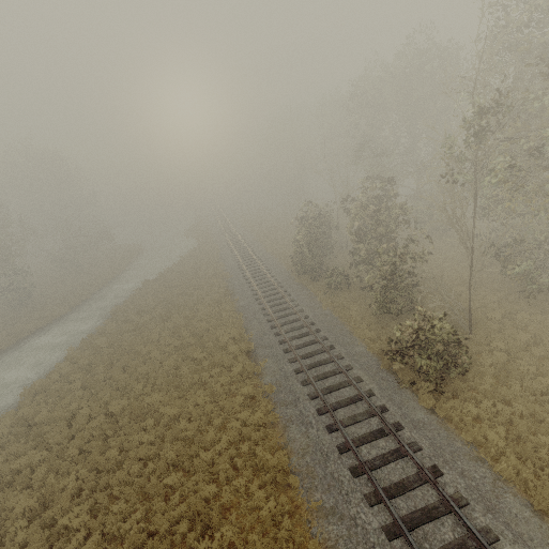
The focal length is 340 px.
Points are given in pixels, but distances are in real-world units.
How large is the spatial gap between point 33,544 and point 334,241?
2578 centimetres

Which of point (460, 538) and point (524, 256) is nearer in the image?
point (460, 538)

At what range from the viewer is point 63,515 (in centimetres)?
1232

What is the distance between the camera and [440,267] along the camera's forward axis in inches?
1020

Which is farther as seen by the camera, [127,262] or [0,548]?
[127,262]

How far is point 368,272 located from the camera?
74.1ft

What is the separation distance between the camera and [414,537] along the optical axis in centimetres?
888

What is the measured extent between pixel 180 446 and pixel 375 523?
298 inches

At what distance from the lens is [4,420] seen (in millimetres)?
18161

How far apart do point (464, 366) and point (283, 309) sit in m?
11.7

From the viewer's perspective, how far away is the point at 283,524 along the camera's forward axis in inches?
408

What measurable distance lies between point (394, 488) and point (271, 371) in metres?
8.07

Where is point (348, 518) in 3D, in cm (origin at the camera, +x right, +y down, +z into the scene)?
(213, 702, 983)

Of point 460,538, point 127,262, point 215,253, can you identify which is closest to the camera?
point 460,538

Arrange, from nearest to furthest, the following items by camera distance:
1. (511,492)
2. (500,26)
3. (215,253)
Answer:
1. (511,492)
2. (500,26)
3. (215,253)

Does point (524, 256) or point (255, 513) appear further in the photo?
point (524, 256)

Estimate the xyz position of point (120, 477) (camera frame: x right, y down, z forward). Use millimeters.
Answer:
(-5728, 7573, 12877)

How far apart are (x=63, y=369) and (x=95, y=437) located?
26.3 ft

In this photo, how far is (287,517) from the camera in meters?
10.4

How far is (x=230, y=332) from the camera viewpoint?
22029 mm
